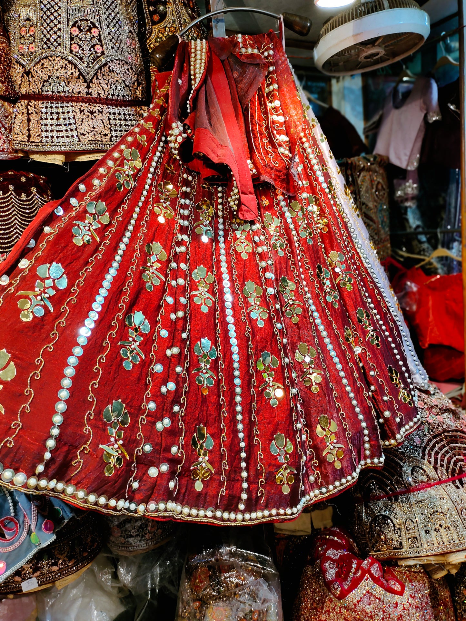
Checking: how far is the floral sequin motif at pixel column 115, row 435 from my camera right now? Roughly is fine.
1.0 m
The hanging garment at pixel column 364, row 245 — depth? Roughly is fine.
1.4 m
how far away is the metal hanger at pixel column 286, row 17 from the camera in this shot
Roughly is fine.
1.3 m
